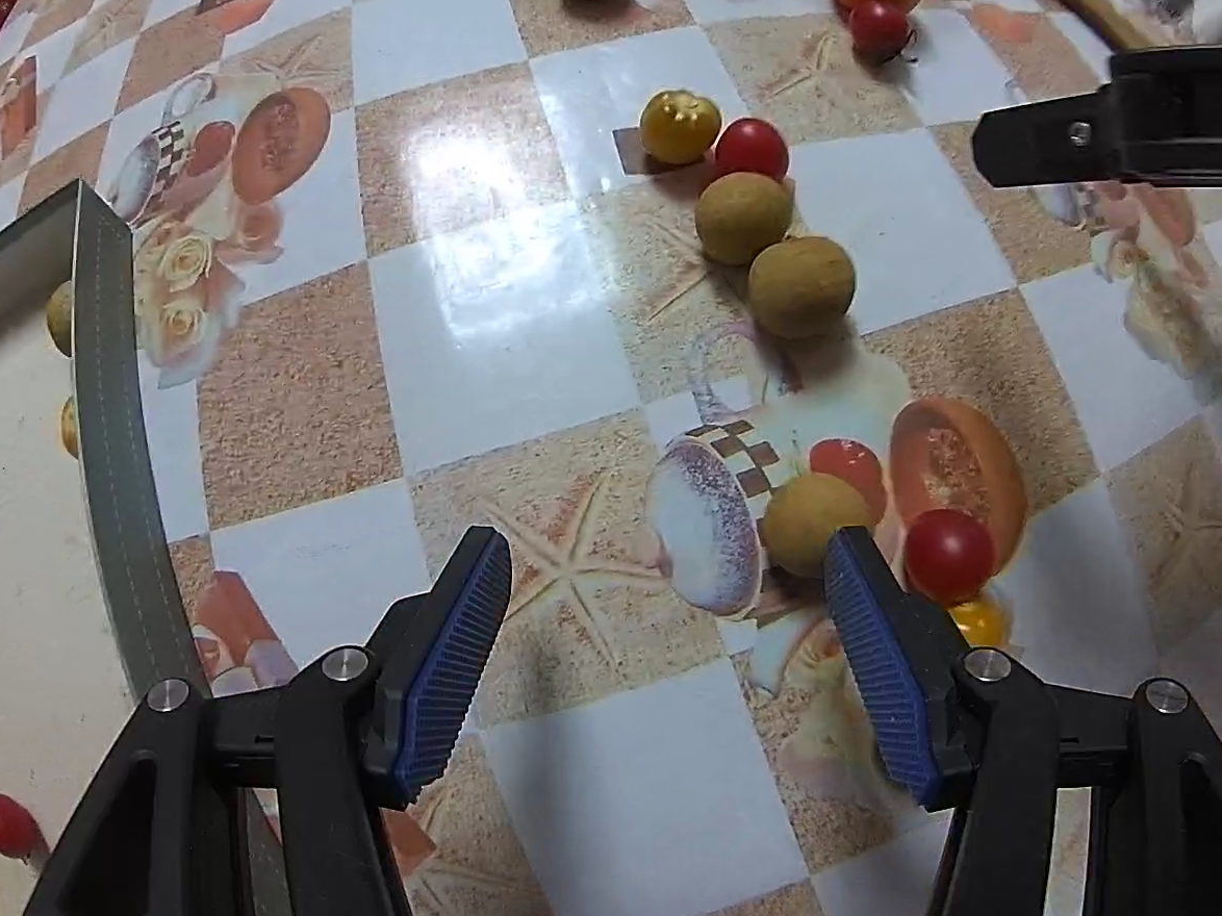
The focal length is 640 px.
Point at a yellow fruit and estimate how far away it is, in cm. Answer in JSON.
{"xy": [681, 123], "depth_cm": 17.4}
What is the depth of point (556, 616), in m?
0.14
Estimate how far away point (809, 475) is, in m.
0.15
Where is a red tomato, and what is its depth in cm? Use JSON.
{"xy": [947, 545], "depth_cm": 13.9}
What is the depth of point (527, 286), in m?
0.17
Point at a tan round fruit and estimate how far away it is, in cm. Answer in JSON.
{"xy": [803, 283], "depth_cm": 15.4}
